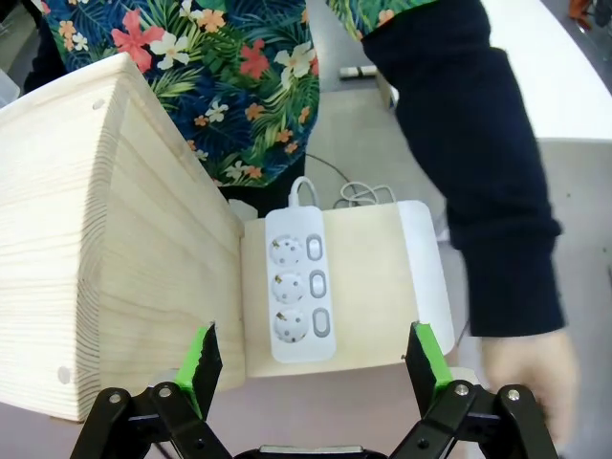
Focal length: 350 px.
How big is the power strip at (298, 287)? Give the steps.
Physical size: about 17.6 cm
Opposite edges: (291, 207), (305, 361)
Apparent size = sqrt((305 - 291)^2 + (361 - 207)^2) = 155 px
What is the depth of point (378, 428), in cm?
39.2
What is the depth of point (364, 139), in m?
1.579
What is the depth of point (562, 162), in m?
1.459
